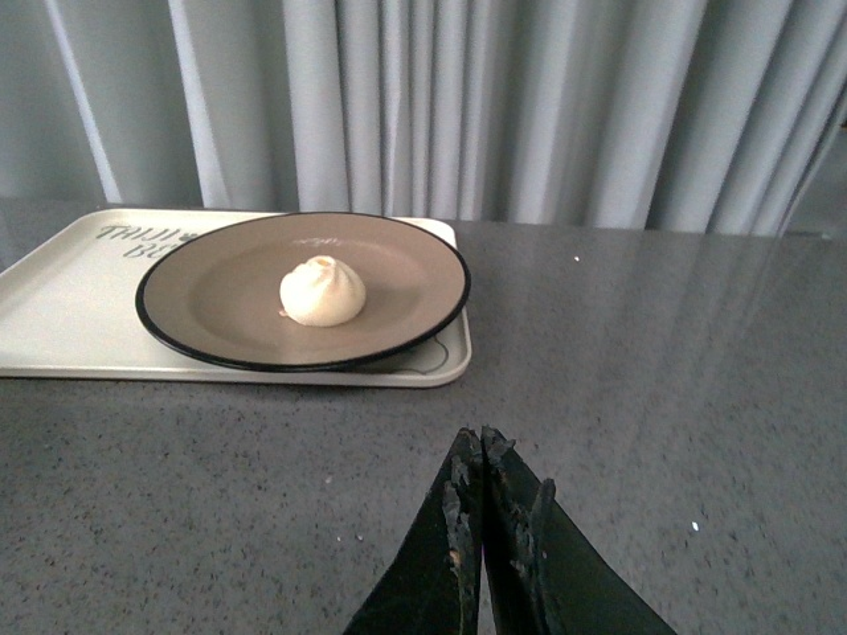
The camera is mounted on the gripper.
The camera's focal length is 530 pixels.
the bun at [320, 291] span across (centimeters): 5.5
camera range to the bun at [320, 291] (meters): 0.353
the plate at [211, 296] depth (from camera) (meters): 0.380
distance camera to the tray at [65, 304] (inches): 16.9
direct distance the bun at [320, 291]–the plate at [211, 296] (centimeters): 8.9
